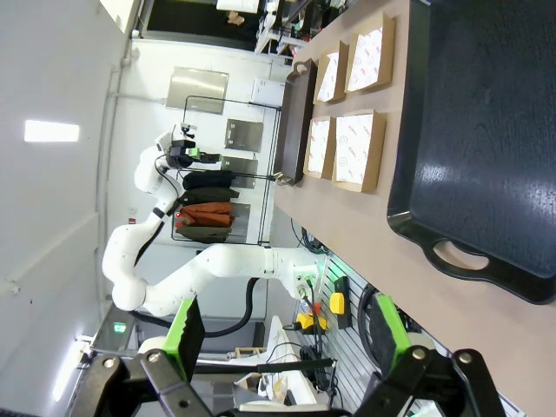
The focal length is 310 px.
**Estimate the camera's range to the spot at (228, 182).
a. 2.17 meters
b. 8.42 meters
c. 4.27 meters**
c

**Which sits further from the lens, the spot at (526, 280) or the spot at (347, 347)?
a. the spot at (347, 347)
b. the spot at (526, 280)**
a

**please estimate depth for the spot at (31, 134)
a. 1.85 meters
b. 5.31 meters
c. 1.09 meters
d. 3.14 meters**
a

**How far away does the spot at (366, 43) sit from the point where this was shot?
a. 0.98 meters
b. 0.30 meters
c. 0.55 meters**
c

**How much is the distance from the spot at (347, 347) to the spot at (366, 43)?
a. 0.21 meters
b. 0.77 meters
c. 0.32 meters
d. 0.50 meters**
b

**For this image, is the spot at (179, 248) less than 8 meters away from the camera?
a. No
b. Yes**
b

**how far away is the spot at (22, 261) from the camera in this shot
a. 1.27 meters
b. 1.86 meters**
b

**Between the spot at (31, 134) and the spot at (22, 261), what's the distance?
a. 1.70 meters
b. 5.00 meters
c. 2.91 meters
d. 0.99 meters**
d

